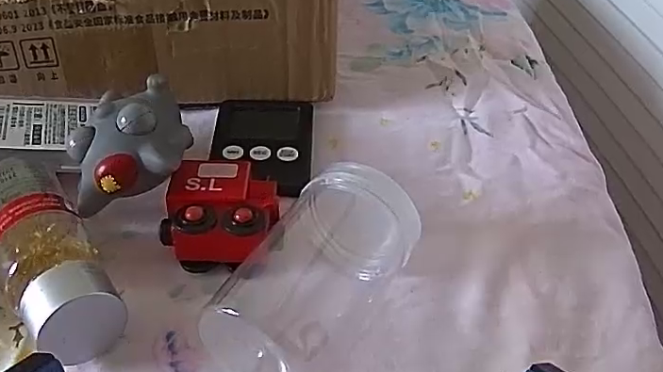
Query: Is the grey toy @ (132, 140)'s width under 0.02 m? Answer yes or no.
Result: no
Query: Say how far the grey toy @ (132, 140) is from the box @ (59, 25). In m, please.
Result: roughly 0.106 m
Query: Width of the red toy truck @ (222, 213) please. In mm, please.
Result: roughly 48 mm
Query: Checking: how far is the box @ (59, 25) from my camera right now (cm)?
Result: roughly 35.7 cm
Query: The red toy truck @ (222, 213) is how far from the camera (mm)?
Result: roughly 306 mm
